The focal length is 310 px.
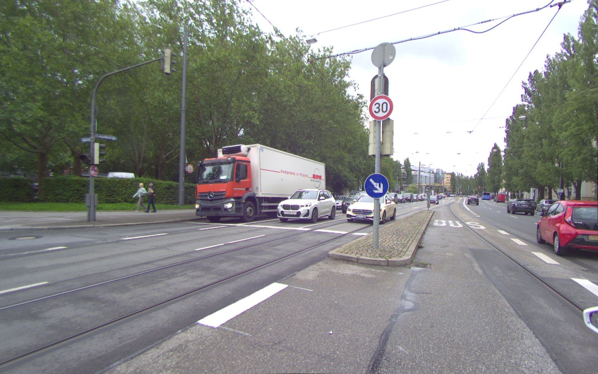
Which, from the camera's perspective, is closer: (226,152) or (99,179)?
(226,152)

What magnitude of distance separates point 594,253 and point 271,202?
14026 mm

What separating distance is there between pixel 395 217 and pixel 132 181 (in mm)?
17706

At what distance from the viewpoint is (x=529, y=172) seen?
6666 cm

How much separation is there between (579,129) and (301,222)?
37.6 metres

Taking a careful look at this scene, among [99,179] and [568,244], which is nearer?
[568,244]

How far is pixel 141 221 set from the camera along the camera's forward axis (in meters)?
12.4

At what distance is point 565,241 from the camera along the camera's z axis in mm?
7675

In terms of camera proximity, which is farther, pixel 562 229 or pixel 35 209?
pixel 35 209

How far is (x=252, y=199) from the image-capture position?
15.1m

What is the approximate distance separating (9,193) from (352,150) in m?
48.9

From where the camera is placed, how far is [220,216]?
1579 cm

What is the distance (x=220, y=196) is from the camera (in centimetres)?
1408

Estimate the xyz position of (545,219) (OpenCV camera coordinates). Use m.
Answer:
(7.27, 0.87, 9.12)

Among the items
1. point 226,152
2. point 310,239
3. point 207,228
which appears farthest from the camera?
point 226,152

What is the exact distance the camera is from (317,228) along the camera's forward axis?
36.5 feet

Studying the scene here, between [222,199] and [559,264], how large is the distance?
466 inches

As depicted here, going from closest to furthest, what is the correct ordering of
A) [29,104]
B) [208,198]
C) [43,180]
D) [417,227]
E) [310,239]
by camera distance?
[310,239] < [417,227] < [208,198] < [29,104] < [43,180]

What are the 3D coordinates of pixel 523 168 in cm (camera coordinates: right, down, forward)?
(4889, -448, 6752)

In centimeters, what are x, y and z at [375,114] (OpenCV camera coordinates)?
(180, -175, 746)

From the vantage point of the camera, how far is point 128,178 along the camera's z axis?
21.4 meters

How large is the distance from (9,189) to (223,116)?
15.5 m

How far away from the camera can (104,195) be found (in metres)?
21.2
